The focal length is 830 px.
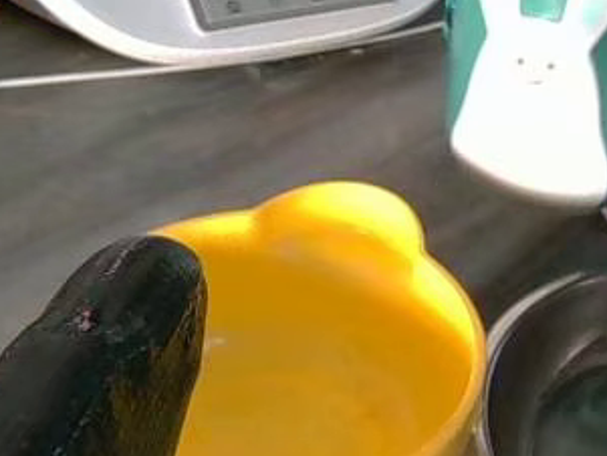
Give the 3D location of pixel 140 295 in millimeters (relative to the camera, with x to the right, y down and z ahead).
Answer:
(-16, 7, 86)

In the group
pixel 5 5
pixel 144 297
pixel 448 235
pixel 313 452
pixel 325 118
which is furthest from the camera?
pixel 5 5

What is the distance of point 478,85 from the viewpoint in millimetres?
262

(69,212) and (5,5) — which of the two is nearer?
(69,212)

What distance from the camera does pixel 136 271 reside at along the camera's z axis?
0.294 ft

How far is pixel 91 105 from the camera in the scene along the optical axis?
0.41 meters

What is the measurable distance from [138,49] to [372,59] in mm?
137

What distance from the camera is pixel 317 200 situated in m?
0.24

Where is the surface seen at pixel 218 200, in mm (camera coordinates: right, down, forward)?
(-34, -11, 345)

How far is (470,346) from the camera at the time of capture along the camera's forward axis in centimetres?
19.4

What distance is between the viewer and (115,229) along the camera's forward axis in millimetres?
327

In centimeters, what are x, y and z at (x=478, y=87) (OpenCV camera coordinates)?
(5.7, -4.6, 26.2)

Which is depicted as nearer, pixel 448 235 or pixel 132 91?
pixel 448 235

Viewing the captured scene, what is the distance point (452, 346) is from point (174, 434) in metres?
0.12

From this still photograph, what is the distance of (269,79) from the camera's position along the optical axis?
44.4 centimetres

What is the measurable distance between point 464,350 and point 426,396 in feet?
0.08

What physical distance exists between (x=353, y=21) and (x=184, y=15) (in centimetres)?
9.5

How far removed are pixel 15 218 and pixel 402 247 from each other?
172mm

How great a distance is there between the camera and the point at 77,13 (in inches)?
15.55

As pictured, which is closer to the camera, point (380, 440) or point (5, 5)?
point (380, 440)

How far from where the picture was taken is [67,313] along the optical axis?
0.08m

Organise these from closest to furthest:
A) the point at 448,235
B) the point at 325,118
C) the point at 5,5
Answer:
the point at 448,235 → the point at 325,118 → the point at 5,5

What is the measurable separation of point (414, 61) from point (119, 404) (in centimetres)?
42.2
